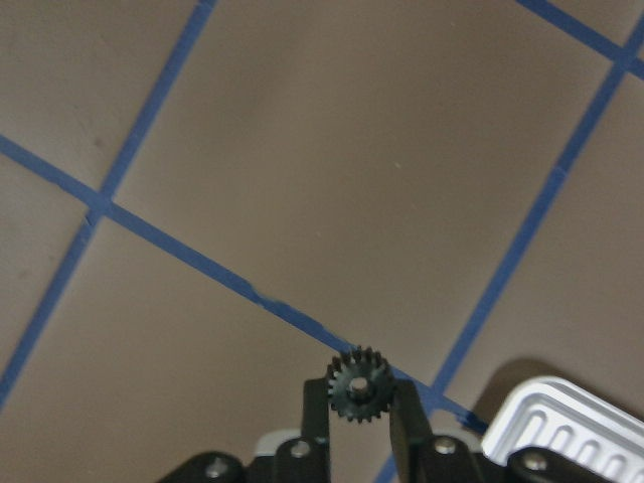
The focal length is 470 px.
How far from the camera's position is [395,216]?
29.3cm

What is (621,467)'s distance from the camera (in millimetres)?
302

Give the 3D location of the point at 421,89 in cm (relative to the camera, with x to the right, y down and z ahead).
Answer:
(6.0, -9.4, 28.7)

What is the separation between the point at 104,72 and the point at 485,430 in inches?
13.00

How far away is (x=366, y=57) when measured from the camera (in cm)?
28.6

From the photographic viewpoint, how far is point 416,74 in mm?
287

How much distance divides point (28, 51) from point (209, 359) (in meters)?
0.222

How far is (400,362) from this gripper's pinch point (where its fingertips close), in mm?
146

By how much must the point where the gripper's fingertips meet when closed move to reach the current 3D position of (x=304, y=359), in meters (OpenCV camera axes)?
(-0.024, 0.018, 0.139)

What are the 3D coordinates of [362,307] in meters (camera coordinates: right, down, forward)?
(0.025, 0.042, 0.297)

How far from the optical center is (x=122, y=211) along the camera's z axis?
294 mm

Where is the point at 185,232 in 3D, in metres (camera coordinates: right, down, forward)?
(-0.087, -0.005, 0.294)

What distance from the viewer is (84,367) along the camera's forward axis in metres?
0.301

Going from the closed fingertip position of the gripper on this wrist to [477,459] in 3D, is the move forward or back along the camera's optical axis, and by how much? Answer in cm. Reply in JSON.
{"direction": "back", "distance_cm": 4.4}

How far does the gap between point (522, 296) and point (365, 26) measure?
194mm

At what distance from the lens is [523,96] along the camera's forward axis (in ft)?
0.943

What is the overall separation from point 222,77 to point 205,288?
0.430ft

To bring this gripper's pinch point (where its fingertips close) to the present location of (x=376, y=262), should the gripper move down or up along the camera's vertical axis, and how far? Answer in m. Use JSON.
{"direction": "up", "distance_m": 0.045}

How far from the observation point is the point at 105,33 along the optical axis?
286 millimetres

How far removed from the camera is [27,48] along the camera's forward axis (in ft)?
0.942

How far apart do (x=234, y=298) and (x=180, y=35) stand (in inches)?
6.52

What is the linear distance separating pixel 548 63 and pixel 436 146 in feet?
0.278
